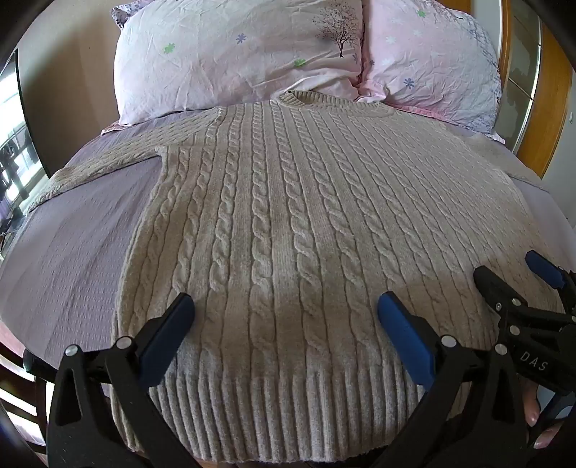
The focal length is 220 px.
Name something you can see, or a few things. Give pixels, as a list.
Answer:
- window [14,144]
- beige cable-knit sweater [288,216]
- lilac sheet [72,252]

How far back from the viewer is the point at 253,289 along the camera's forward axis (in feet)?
0.383

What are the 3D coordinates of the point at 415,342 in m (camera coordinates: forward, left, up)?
(0.067, -0.050, -0.041)

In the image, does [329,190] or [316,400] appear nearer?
[316,400]

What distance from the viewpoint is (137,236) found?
12.7 cm

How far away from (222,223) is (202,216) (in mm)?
19

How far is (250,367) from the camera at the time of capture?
3.51 inches

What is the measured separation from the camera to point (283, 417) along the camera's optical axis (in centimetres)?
7.3

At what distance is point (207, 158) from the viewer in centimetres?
20.3

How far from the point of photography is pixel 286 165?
19.7 cm

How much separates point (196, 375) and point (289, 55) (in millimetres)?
444

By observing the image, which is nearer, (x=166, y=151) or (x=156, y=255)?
(x=156, y=255)

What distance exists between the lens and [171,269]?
12.3 cm

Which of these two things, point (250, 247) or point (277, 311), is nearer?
point (277, 311)

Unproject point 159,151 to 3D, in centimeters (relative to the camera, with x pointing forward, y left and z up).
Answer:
(21.6, 14.9, 9.8)

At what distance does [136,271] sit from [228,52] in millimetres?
375

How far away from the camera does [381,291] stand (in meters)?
0.114

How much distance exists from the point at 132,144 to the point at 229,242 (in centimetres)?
28.6
